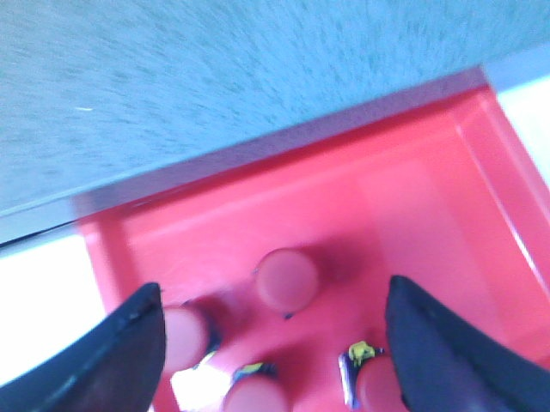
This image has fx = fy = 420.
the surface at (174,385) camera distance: 0.30 m
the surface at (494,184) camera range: 0.34 m
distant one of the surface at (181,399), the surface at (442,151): the surface at (442,151)
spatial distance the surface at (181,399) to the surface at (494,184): 0.28 m
